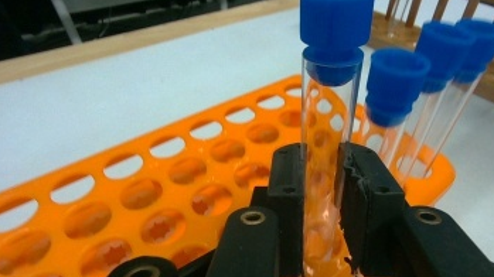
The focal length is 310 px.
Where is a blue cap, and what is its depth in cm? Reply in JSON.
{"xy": [399, 68], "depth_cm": 8.5}
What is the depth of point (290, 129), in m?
0.173
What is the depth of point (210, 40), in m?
0.357
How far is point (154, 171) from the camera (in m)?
0.146
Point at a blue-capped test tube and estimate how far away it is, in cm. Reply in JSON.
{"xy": [336, 10], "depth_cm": 5.3}
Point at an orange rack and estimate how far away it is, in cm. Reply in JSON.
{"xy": [143, 199], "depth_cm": 14.0}
